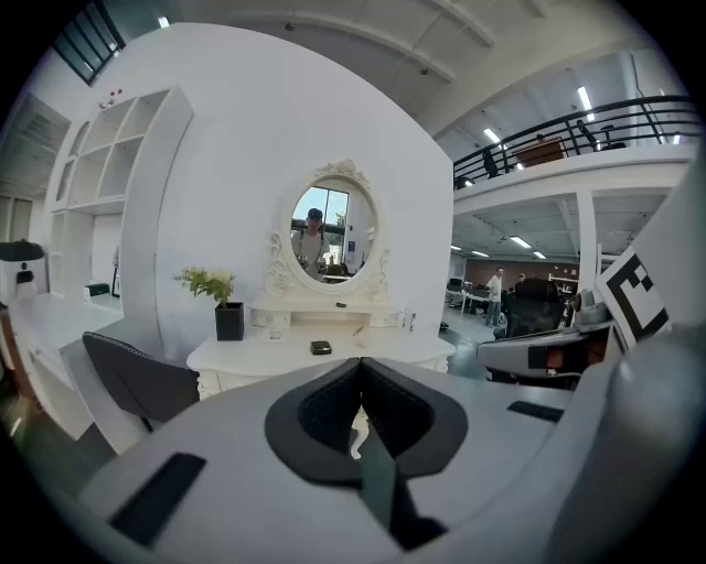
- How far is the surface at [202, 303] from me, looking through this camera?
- 0.638 m from the camera.
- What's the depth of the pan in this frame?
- I can't spot any pan.
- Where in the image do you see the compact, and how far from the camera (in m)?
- [321, 346], 0.540 m
